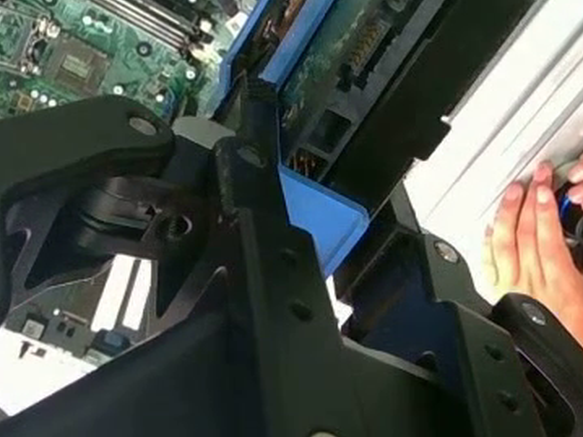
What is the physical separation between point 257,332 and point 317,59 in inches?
3.29

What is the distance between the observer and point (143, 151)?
4.32 inches

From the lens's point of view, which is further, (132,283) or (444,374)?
(132,283)

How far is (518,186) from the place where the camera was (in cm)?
55.3

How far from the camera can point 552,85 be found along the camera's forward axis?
51.2cm

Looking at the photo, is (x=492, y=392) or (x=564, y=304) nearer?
(x=492, y=392)

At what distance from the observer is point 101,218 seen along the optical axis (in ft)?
0.36

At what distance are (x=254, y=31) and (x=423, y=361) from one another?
5.22 inches

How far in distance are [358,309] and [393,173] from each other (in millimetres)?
30

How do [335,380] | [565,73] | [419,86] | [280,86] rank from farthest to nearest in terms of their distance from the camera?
[565,73] → [280,86] → [419,86] → [335,380]

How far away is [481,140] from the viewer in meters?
0.54

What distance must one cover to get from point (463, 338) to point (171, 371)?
46 millimetres

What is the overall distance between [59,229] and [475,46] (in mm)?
81

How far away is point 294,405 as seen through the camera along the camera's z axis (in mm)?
71

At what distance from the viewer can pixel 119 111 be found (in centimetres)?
11.2

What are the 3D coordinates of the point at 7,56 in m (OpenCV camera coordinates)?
(-0.214, -0.122, 0.468)

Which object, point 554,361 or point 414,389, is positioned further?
point 554,361

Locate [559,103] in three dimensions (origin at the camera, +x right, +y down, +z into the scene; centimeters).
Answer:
(21.6, -9.3, 52.0)

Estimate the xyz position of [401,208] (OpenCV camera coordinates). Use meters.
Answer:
(0.025, -0.002, 0.145)

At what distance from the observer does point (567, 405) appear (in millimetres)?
112

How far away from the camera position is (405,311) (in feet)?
0.41

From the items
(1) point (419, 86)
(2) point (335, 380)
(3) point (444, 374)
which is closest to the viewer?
(2) point (335, 380)

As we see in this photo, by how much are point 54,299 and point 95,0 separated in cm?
21.5
